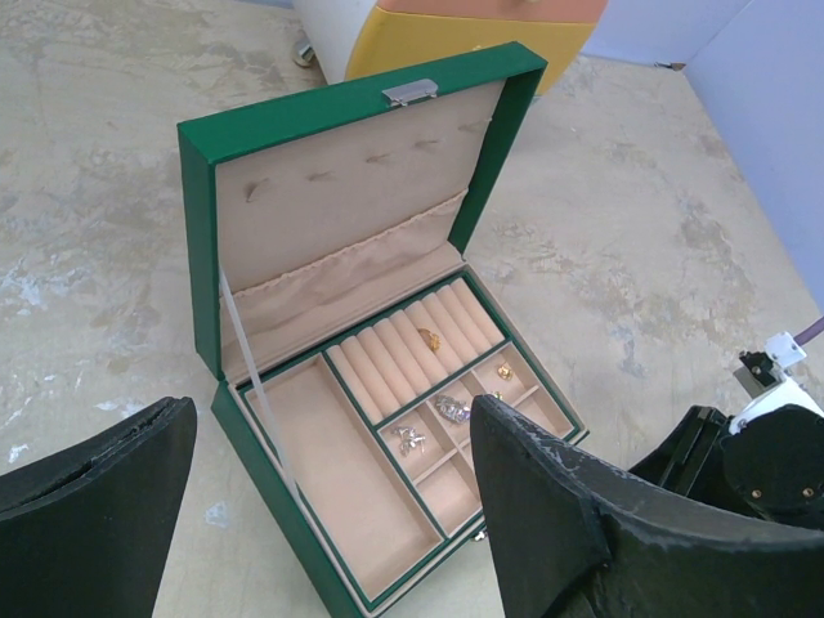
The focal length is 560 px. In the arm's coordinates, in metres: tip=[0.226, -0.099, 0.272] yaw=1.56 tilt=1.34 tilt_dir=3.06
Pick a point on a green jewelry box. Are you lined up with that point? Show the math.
Green jewelry box: at (337, 174)
Spot straight below the gripper: (224, 528)
Gap right in the picture: about 0.024 m
Gap up in the picture: about 0.168 m
Picture right, in the arm's axes = (cos(yaw), sin(yaw)) = (cos(1.56), sin(1.56)) = (0.011, 1.000)
Picture up, in the arm's axes = (-sin(yaw), cos(yaw)) = (-1.000, 0.011)
Move = gap right * picture right + gap up * picture up = 0.024 * (0.011, 1.000) + 0.168 * (-1.000, 0.011) = (-0.168, 0.026) m
New position = tip + move = (0.226, -0.099) + (-0.168, 0.026) = (0.058, -0.073) m
Length of the move = sqrt((-0.168)^2 + 0.026^2) = 0.170 m
Lined up (within 0.02 m)? 0.170 >= 0.02, so no
